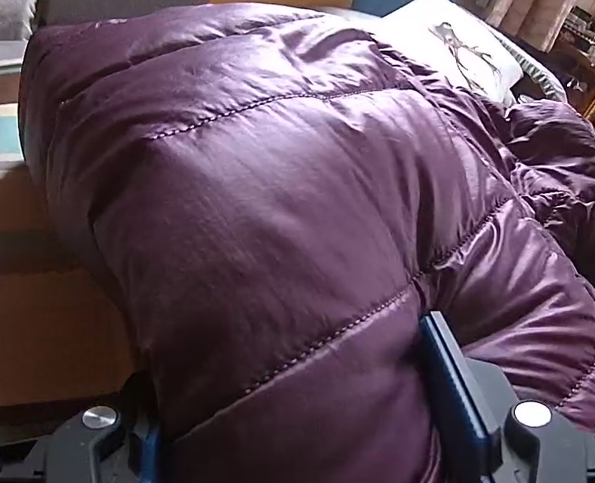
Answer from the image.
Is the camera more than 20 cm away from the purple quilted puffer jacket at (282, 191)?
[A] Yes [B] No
[B] No
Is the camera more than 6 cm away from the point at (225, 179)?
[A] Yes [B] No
[A] Yes
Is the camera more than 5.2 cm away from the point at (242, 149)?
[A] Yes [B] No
[A] Yes
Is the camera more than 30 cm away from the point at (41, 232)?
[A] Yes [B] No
[B] No
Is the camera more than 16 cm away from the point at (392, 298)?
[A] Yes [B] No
[B] No
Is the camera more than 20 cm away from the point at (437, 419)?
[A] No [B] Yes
[A] No
